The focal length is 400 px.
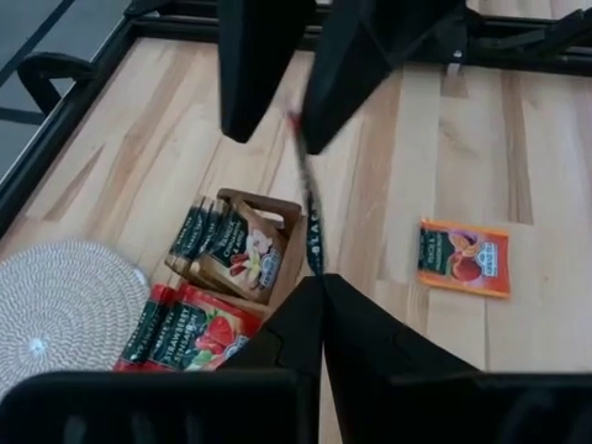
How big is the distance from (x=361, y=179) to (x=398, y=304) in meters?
0.131

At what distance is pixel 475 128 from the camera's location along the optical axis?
42.5cm

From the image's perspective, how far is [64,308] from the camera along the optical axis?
13.00 inches

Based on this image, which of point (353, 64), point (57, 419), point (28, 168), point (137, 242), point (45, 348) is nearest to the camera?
point (57, 419)

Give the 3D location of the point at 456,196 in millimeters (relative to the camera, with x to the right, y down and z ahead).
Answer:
(152, -24, 382)

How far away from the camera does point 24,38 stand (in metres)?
2.104

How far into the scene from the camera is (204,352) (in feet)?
0.874

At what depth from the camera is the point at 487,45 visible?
462 millimetres

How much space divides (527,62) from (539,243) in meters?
0.237

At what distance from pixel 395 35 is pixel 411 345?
3.51 inches

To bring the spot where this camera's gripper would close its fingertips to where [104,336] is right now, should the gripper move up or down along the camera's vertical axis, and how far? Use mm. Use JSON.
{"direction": "down", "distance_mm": 72}

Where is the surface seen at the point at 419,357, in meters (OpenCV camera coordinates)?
(0.020, 0.021, 0.063)

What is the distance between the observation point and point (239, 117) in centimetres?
12.6

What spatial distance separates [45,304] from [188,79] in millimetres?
304

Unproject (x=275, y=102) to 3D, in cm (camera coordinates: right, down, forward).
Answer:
(-2.4, -13.7, 46.1)

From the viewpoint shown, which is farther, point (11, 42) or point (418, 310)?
point (11, 42)

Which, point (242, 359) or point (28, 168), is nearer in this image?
point (242, 359)

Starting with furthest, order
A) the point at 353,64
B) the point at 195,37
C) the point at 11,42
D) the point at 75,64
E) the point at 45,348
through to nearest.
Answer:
the point at 11,42 > the point at 195,37 > the point at 75,64 > the point at 45,348 > the point at 353,64

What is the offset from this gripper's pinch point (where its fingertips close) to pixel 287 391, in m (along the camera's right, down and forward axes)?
(-0.008, -0.005, -0.075)

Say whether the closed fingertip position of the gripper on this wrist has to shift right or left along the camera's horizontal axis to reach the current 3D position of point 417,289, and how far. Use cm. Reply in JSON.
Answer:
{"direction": "right", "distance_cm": 9.3}

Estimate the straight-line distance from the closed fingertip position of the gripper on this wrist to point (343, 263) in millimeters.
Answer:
243

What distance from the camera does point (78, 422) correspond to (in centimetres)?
3.5

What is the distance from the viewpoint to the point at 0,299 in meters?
0.338

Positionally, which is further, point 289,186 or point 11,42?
point 11,42

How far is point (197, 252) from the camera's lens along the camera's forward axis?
0.286m

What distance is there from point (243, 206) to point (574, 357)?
273 mm
